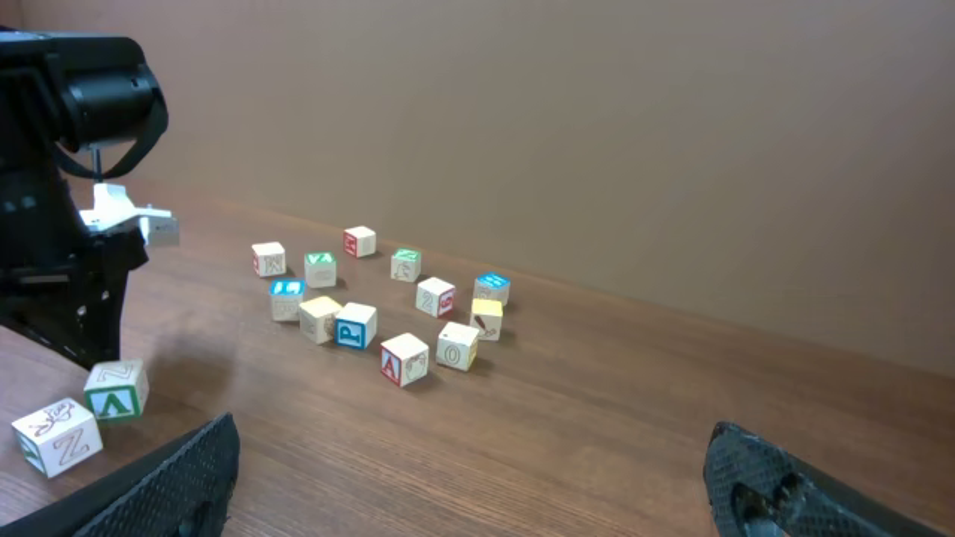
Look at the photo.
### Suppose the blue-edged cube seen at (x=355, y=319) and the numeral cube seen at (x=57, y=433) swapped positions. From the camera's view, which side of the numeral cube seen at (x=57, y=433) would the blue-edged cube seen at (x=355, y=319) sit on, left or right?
Left

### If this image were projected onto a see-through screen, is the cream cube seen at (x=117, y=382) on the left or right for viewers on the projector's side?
Left

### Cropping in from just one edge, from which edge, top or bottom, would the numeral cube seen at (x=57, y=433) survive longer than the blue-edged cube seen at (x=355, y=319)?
Top

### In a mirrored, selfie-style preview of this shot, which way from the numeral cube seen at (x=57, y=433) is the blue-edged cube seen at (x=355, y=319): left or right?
Left

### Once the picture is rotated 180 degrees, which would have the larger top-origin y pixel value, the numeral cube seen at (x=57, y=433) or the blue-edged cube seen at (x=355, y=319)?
The blue-edged cube

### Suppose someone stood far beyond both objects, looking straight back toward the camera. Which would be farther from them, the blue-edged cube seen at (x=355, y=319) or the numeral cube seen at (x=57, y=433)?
The numeral cube

